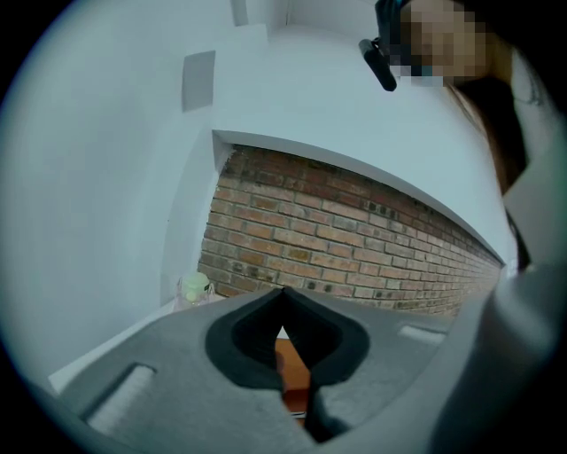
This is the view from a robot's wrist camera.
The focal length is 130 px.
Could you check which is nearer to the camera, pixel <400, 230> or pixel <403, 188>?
Pixel <403, 188>
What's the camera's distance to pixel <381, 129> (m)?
About 0.447 metres
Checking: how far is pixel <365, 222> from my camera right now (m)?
About 0.571 metres
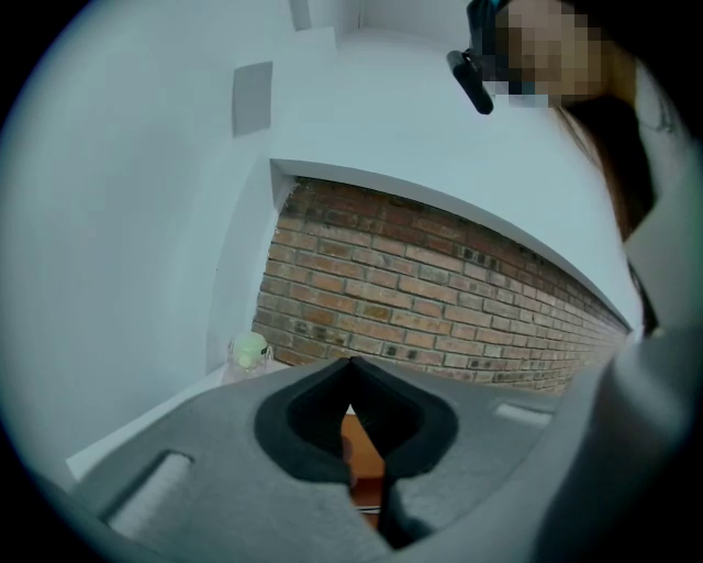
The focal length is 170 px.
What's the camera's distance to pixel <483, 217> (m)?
About 0.459 metres
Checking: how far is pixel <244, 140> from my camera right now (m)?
About 0.371 metres
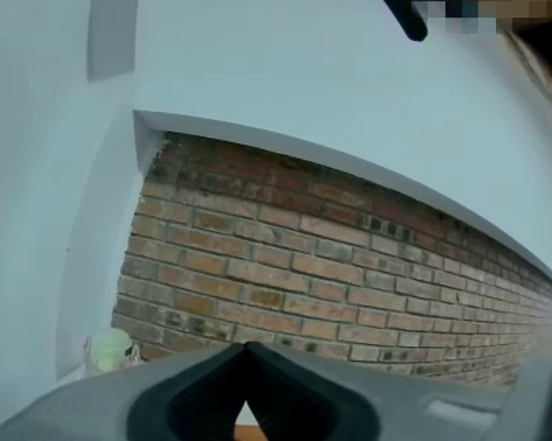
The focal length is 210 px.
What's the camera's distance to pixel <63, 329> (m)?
About 0.267 metres
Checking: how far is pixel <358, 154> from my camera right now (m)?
About 0.516 metres
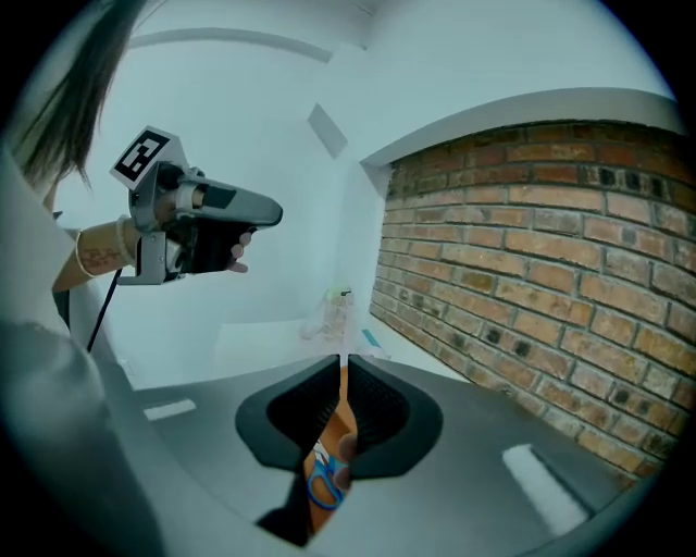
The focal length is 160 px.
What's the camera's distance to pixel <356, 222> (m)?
About 0.662 metres
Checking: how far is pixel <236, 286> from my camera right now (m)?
About 0.565 metres
